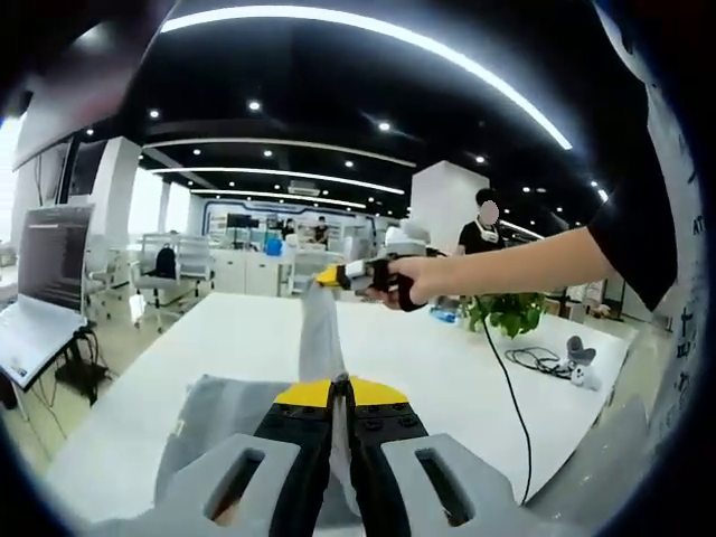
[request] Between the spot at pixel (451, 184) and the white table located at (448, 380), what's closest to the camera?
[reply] The white table located at (448, 380).
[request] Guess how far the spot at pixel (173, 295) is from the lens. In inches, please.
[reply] 107.7 inches.
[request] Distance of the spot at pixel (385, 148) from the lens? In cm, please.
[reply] 371.1 centimeters.
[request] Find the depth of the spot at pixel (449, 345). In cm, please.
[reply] 78.9 centimeters.
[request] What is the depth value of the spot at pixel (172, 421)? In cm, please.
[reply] 25.8 centimeters.
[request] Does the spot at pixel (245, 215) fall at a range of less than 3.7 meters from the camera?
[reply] No.
